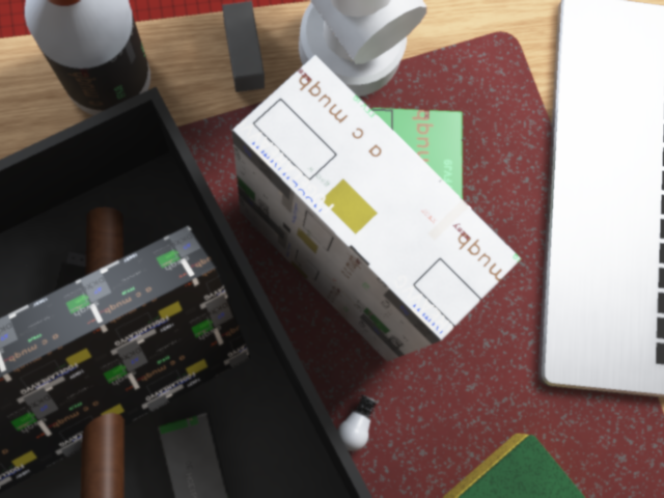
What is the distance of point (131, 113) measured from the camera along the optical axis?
573mm

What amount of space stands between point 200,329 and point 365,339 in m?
0.169

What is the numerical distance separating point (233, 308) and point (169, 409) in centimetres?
8.5

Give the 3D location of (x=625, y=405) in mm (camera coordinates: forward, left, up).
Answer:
(678, -219, -117)

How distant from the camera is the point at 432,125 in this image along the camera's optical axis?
0.676 m

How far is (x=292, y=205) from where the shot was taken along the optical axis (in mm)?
509

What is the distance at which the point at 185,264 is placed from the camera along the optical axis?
52.0 cm

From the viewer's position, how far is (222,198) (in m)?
0.682

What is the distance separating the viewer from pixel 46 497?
632 millimetres

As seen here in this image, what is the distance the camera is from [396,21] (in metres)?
0.596

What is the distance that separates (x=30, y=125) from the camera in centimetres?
68.1

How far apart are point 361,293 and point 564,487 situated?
214 mm

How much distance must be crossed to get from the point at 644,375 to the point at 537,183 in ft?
0.539

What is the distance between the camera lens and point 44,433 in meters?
0.528

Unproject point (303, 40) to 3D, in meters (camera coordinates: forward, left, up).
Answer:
(0.675, 0.021, 0.154)

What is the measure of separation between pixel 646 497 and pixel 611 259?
17.7 cm

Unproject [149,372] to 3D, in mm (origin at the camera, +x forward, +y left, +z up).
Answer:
(541, 108, -74)
